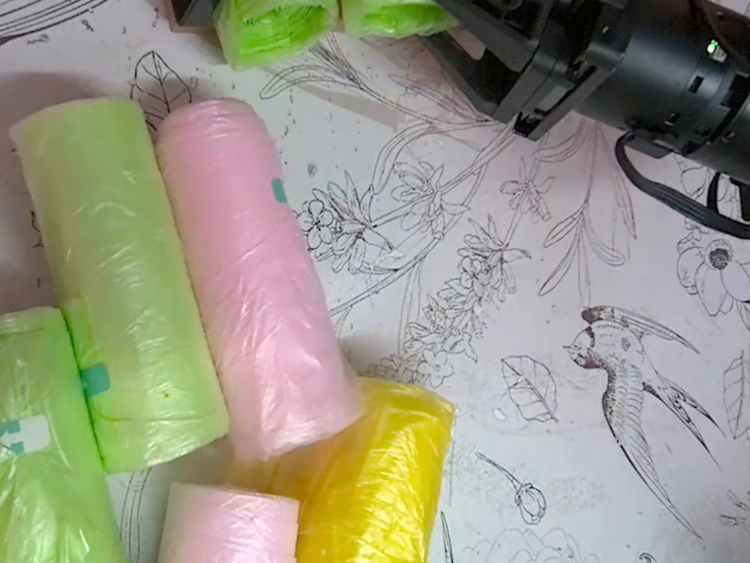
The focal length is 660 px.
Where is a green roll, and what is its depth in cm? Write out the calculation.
Position in the image: (116, 258)
Edge pixels: (71, 102), (170, 458)
Size in the image = sqrt((170 - 71)^2 + (458 - 102)^2) = 370 px
Real size: about 13.0 cm
Distance from the camera = focal length * real size / size in the image = 660 * 13.0 / 370 = 23.2 cm
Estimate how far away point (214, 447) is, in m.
0.298
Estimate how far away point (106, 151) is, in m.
0.254
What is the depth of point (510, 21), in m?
0.262
